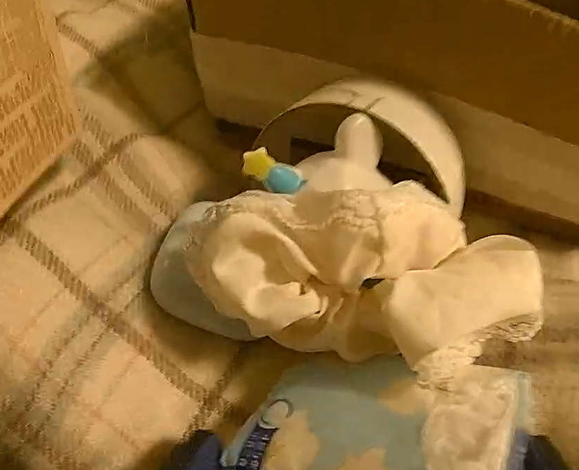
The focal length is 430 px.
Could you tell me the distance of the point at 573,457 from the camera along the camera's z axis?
80 mm

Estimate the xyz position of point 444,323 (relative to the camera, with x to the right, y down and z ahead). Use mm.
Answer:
(36, 20, 94)

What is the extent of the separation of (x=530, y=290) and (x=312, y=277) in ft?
0.186

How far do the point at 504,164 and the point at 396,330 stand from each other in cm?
9.7

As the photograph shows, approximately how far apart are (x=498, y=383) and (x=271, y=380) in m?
0.073

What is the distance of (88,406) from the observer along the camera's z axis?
0.359 ft

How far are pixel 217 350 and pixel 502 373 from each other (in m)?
0.090

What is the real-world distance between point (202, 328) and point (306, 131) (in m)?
0.073

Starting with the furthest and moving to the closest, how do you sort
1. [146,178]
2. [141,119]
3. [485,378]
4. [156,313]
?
[141,119] > [146,178] > [156,313] > [485,378]

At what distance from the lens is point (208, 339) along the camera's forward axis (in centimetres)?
14.1

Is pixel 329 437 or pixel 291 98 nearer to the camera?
pixel 329 437

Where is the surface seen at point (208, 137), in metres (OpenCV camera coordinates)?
(-0.041, -0.049, 0.208)

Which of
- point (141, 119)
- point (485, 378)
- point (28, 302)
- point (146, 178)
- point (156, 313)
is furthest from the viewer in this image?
point (141, 119)

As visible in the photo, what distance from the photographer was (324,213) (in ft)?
0.349

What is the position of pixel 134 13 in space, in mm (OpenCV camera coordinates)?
(-92, -128, 211)

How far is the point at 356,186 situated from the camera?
0.119m

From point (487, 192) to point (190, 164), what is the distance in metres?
0.129

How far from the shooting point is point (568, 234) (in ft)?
0.549

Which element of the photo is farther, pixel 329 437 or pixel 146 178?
pixel 146 178

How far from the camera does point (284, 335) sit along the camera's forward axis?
0.371 ft

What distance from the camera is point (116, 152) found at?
0.165 m

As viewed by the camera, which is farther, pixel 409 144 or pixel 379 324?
pixel 409 144

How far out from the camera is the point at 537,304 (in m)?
0.097
